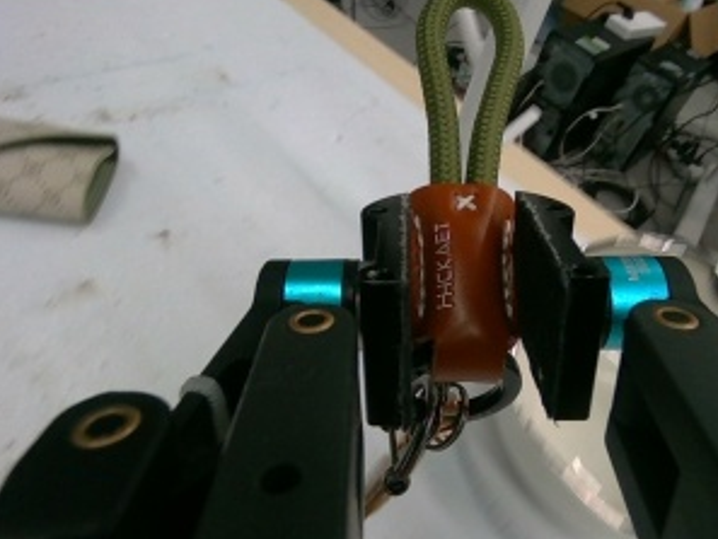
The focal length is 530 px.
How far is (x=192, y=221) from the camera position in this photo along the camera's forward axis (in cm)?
32.9

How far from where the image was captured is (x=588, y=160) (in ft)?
5.343

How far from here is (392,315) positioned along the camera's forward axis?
81 millimetres

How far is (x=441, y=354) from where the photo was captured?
9.6cm

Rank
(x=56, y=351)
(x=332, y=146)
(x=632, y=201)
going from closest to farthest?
(x=56, y=351)
(x=332, y=146)
(x=632, y=201)

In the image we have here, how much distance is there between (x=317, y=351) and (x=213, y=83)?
406mm

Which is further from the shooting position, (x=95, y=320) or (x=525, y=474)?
(x=95, y=320)

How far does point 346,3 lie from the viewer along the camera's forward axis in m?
2.062

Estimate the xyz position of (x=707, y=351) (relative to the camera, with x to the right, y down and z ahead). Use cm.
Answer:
(4.4, 1.0, 6.2)

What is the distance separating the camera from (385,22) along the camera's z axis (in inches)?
80.63

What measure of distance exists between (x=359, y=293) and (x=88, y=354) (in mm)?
223

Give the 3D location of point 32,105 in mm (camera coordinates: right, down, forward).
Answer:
(-215, -110, 374)

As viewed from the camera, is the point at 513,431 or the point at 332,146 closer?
the point at 513,431

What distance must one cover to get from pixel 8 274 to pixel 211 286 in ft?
0.318

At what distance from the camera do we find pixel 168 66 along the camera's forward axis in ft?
1.419

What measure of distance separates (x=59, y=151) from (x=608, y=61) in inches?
59.19

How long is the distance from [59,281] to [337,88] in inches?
10.58

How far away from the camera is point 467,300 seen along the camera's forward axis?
9.7 centimetres

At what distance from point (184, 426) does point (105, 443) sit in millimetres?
11

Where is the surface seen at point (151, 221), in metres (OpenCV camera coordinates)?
(-0.120, -0.029, 0.324)

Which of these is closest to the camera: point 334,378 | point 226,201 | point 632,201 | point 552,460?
point 334,378

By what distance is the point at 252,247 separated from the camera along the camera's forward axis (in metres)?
0.322

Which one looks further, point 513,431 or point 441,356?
point 513,431
